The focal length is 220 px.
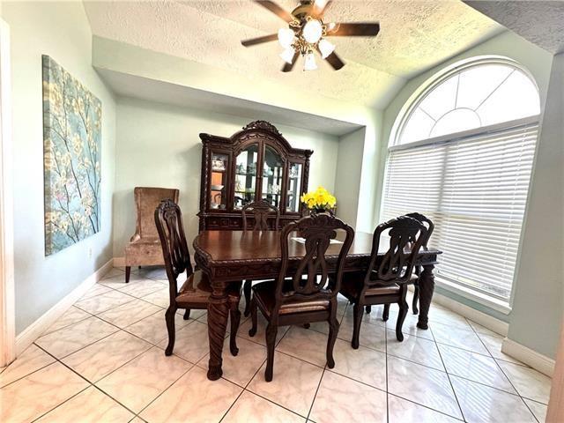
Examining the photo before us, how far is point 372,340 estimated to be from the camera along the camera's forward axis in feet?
6.10

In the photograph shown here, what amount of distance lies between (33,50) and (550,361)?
4098mm

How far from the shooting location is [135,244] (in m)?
2.62

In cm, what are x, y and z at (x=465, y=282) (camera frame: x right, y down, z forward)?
(198, 76, 241)

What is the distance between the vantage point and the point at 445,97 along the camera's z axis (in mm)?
2805

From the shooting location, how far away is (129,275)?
9.14ft

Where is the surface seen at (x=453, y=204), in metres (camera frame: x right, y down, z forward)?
(1.95, -0.08, 2.56)

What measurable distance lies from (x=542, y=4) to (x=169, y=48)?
2.96 meters

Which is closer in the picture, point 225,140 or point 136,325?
point 136,325

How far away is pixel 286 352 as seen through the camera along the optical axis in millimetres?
1644

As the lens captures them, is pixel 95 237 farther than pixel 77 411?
Yes

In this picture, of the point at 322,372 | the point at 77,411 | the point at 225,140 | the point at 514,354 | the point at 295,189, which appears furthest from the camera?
the point at 295,189

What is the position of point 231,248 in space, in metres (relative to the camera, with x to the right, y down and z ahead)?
(-0.36, 0.26, 1.57)

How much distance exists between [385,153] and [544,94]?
1.71m

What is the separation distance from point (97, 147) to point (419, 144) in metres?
3.85

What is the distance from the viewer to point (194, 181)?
11.2 ft

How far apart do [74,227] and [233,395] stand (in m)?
1.99

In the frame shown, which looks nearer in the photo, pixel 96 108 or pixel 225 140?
pixel 96 108

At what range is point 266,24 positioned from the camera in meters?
2.28

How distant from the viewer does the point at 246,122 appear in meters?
3.56

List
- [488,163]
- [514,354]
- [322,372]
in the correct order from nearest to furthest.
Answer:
[322,372] → [514,354] → [488,163]

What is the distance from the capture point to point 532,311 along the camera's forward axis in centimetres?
169

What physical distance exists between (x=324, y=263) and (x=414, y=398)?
93 cm
